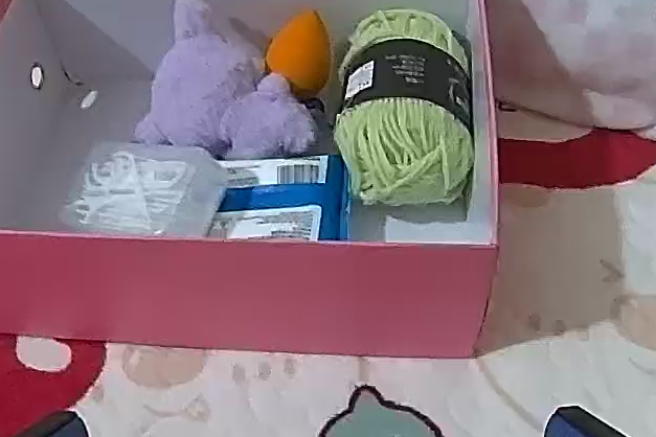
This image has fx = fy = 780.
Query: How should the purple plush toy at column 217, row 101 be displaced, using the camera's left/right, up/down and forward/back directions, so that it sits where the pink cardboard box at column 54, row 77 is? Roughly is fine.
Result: 5 in to the left, 1 in up, 3 in forward
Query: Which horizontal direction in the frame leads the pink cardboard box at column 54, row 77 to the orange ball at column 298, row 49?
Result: Right
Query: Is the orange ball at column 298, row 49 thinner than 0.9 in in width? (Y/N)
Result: N
